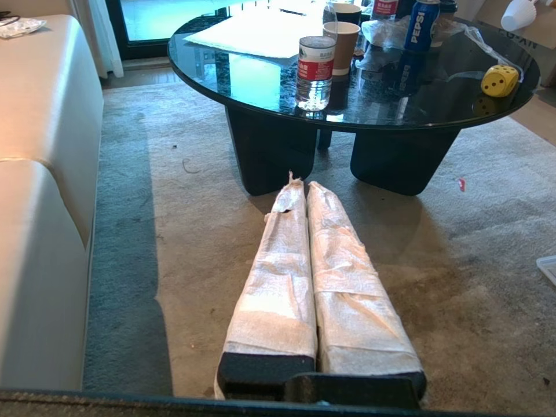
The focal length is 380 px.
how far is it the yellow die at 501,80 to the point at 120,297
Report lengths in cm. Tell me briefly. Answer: That's roughly 98 cm.
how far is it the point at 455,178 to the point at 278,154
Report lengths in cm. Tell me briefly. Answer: It's about 64 cm.
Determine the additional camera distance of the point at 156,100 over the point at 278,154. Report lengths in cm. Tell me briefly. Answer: Depth difference is 58 cm.
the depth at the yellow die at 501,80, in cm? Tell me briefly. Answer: The depth is 77 cm.
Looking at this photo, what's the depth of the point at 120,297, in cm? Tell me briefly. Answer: Roughly 91 cm from the viewpoint.
